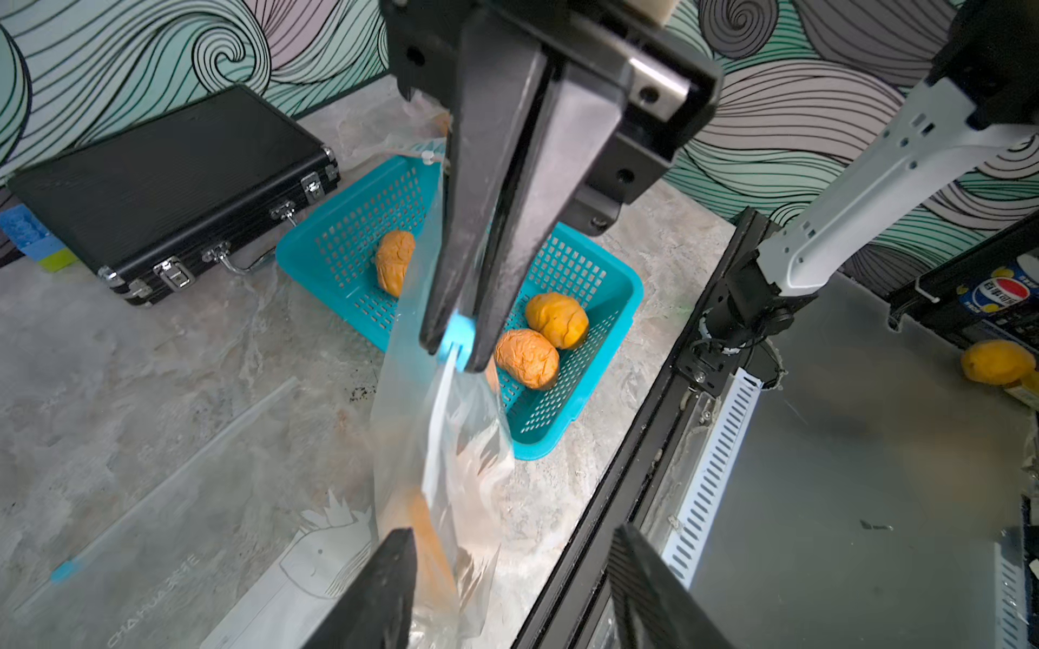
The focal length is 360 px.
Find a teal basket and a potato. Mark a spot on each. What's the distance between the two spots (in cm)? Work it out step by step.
Teal basket: pixel (326, 253), depth: about 43.9 cm
Potato: pixel (525, 352), depth: about 43.2 cm
Offset across the image: about 26.4 cm
Depth offset = 43.9 - 43.2 = 0.7 cm
Straight-line distance = sqrt(offset across the image^2 + depth offset^2) = sqrt(26.4^2 + 0.7^2) = 26.4 cm
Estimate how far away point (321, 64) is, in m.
0.632
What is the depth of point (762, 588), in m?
0.412
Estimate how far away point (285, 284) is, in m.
0.481
